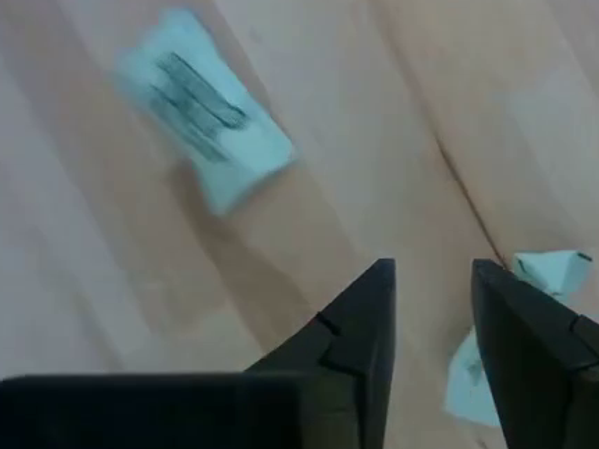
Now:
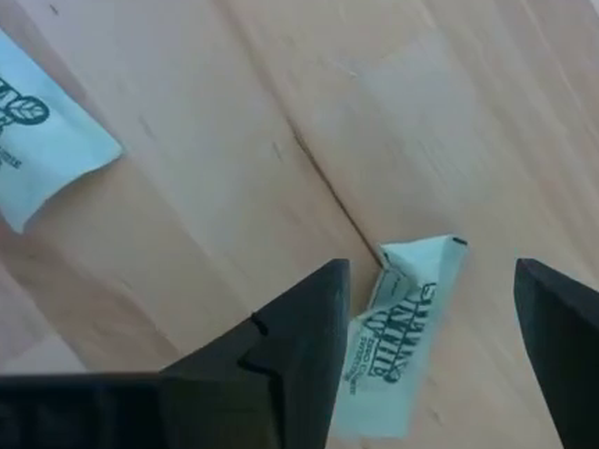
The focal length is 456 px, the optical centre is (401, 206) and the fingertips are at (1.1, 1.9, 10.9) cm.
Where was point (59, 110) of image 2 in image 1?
[253, 118]
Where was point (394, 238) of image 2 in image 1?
[525, 248]
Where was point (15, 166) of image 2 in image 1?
[222, 162]
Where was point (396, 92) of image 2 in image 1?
[535, 117]
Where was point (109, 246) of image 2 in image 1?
[280, 233]
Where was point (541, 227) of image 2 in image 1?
out of view
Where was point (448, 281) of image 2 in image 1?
[571, 292]
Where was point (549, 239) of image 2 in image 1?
out of view
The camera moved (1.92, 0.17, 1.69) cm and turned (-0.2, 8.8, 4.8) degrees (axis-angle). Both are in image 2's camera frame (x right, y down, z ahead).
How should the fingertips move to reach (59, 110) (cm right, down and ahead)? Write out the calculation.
Same point in image 1: (253, 118)
Lens distortion: small
Corrected for the turn = (253, 118) rotated by (0.2, -8.8, -4.8) degrees = (163, 127)
Shift in x = 163 - 59 = 104 px
Pixels from centre = 163 - 401 = -238 px
Depth = (focal length × move right - pixels from centre × move ahead) / shift = (456 × 1.92 - (-238) × 1.69) / 104 = (875.52 - (-402.22)) / 104 = 1277.74 / 104 = 12.3 cm
Right of the camera ≈ -9.4 cm
Down from the camera ≈ -2.6 cm
Offset = (right, down, depth) - fingertips = (-9.4, -2.6, 12.3) - (1.1, 1.9, 10.9) = (-10.5, -4.5, 1.4) cm
Between the fingers? no
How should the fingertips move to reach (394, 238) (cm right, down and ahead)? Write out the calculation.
Same point in image 1: (525, 248)
Lens distortion: small
Corrected for the turn = (525, 248) rotated by (0.2, -8.8, -4.8) degrees = (455, 238)
Shift in x = 455 - 394 = 61 px
Pixels from centre = 455 - 401 = 54 px
Depth = (focal length × move right - pixels from centre × move ahead) / shift = (456 × 1.92 - 54 × 1.69) / 61 = (875.52 - 91.26) / 61 = 784.26 / 61 = 12.9 cm
Right of the camera = (x - centre x) × depth / focal length = (394 - 401) × 12.9 / 456 = -0.2 cm
Down from the camera = (y - centre y) × depth / focal length = (238 - 206) × 12.9 / 456 = 0.9 cm
Offset = (right, down, depth) - fingertips = (-0.2, 0.9, 12.9) - (1.1, 1.9, 10.9) = (-1.3, -1.0, 2.0) cm
Between the fingers? no
